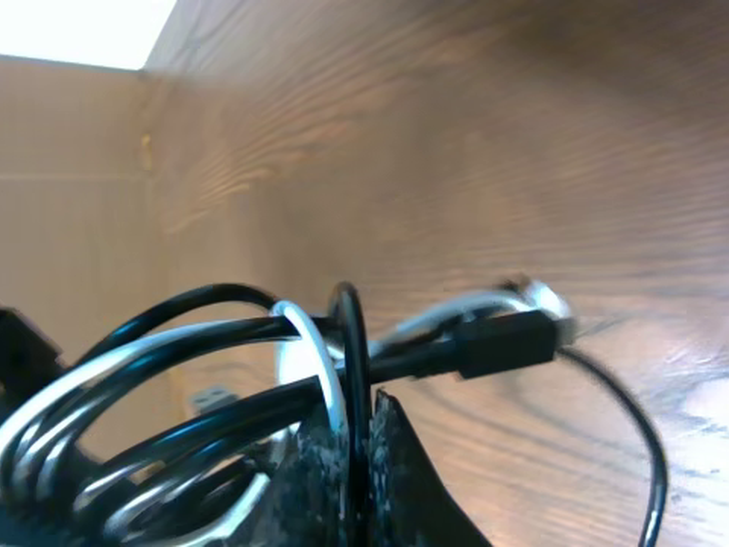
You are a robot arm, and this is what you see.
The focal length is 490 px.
Depth reading at the spot at [442, 228]?
(a) 0.09 m
(b) 0.23 m
(c) 0.14 m
(d) 0.36 m
d
closest to cam between the spot at [108, 38] and the spot at [536, 137]?
(a) the spot at [108, 38]
(b) the spot at [536, 137]
b
Pick the farther one: the spot at [538, 427] or the spot at [178, 283].
(a) the spot at [538, 427]
(b) the spot at [178, 283]
b
